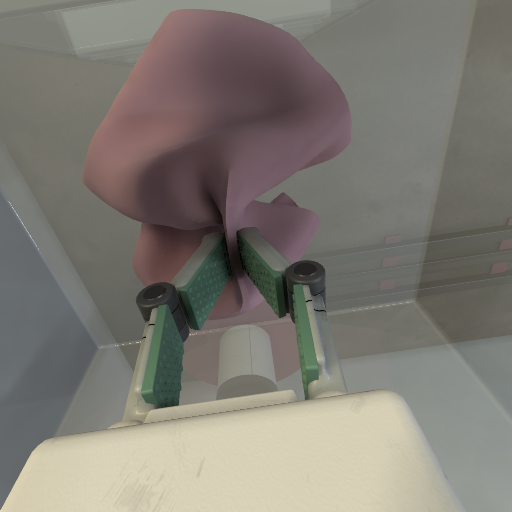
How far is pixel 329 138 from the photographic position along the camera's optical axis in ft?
0.575

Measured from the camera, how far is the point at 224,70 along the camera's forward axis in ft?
0.567

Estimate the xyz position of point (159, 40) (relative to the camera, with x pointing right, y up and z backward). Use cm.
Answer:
(-5.8, 12.9, -17.2)

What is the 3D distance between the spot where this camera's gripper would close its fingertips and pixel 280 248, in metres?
0.058

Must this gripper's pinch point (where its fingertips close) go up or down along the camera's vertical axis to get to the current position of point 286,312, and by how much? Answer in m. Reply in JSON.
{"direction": "down", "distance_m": 0.026}

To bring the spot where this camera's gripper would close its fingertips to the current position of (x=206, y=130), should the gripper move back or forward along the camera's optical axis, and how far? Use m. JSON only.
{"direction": "forward", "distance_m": 0.027}

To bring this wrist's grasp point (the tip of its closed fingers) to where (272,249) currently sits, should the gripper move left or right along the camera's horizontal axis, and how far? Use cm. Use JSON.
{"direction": "right", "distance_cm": 1.9}

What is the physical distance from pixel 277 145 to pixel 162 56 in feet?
0.308

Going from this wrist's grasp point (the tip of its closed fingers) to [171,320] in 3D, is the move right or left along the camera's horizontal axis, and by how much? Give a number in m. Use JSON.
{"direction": "left", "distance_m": 0.021}

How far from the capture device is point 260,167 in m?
0.149

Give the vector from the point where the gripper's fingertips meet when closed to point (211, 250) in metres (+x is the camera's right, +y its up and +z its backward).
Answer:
(-0.010, 0.003, 0.015)

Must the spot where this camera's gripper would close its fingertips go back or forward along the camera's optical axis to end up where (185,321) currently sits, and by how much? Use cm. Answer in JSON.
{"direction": "back", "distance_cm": 3.0}

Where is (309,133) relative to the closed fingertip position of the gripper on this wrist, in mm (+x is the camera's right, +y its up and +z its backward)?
(42, 69, -3)

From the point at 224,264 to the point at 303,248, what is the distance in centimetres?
8.9

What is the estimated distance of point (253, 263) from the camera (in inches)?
5.46

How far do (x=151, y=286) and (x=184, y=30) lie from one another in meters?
0.154

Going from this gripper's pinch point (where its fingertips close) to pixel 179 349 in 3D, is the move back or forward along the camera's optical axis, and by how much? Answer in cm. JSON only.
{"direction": "back", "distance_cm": 4.2}

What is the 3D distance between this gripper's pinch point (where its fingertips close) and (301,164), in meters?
0.067

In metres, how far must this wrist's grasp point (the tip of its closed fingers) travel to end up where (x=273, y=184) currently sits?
0.047

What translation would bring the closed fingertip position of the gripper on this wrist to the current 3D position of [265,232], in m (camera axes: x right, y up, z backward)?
(0.019, 0.018, -0.063)
